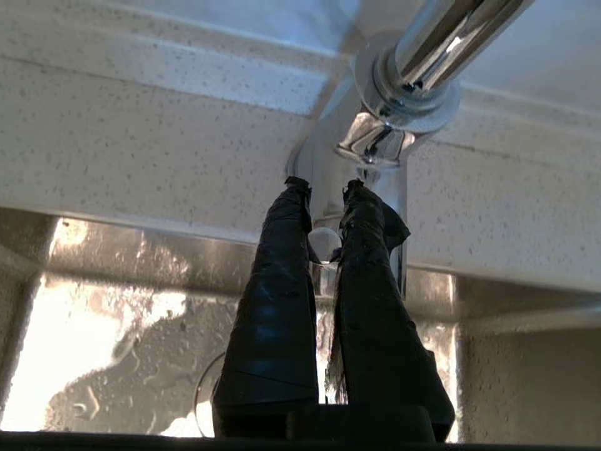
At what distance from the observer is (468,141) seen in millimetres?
294

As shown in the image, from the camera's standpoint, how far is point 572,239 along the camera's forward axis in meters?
0.303

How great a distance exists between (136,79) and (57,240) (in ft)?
0.416

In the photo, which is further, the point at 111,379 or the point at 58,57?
the point at 111,379

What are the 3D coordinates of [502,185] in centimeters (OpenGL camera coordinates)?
(14.4, 2.9, -30.1)

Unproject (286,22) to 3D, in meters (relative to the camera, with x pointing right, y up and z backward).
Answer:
(-0.008, 0.105, -0.212)

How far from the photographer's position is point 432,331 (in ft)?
1.591

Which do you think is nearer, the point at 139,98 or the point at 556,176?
the point at 139,98

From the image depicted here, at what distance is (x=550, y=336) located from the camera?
390 millimetres

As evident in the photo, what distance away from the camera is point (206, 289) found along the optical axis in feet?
1.380

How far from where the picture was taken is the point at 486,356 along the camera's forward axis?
46.2cm

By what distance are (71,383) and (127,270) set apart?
0.459ft

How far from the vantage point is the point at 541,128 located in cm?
28.2

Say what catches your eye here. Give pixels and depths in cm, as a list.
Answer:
- faucet (406, 94): 16.3 cm

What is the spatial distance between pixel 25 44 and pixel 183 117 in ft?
0.320

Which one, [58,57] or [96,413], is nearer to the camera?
[58,57]

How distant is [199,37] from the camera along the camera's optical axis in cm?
22.4

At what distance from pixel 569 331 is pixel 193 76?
376 mm
